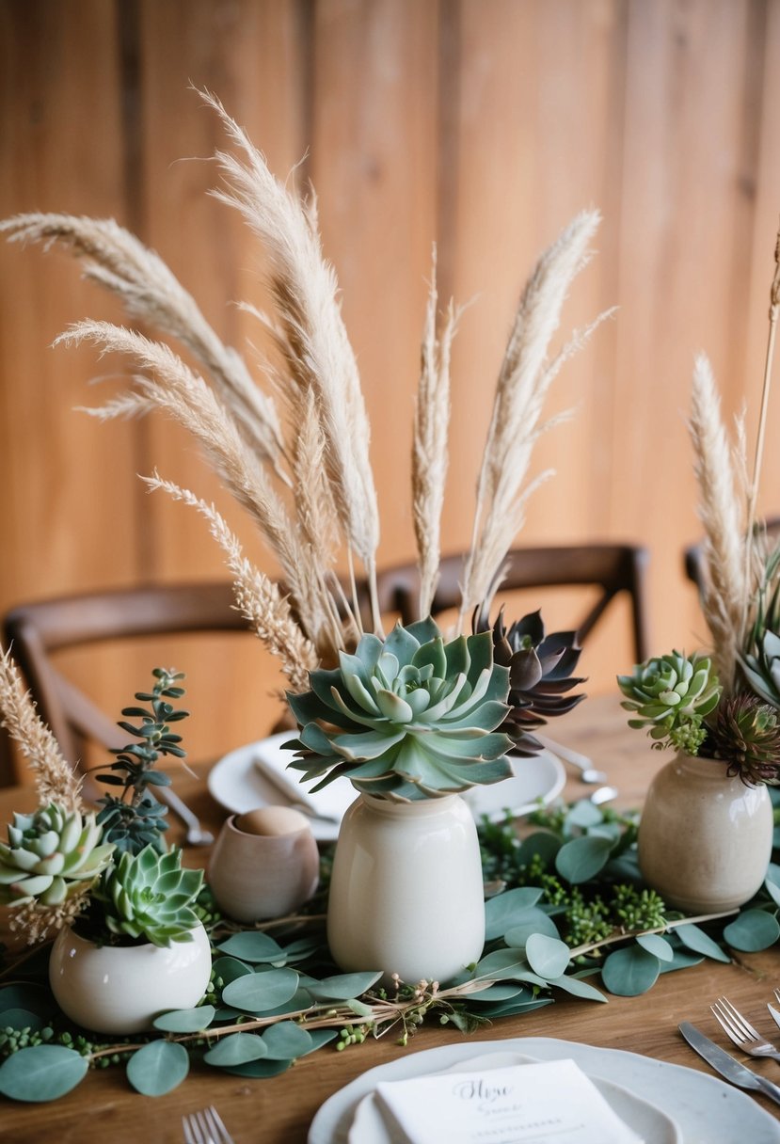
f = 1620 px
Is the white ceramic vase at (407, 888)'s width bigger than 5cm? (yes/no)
yes

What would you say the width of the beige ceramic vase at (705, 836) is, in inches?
about 3.5in

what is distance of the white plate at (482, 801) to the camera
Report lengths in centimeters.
about 125.5cm

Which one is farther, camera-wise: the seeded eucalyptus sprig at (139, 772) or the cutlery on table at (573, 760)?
the cutlery on table

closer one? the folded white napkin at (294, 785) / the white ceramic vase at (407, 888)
the white ceramic vase

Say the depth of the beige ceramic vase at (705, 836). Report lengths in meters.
about 1.060m

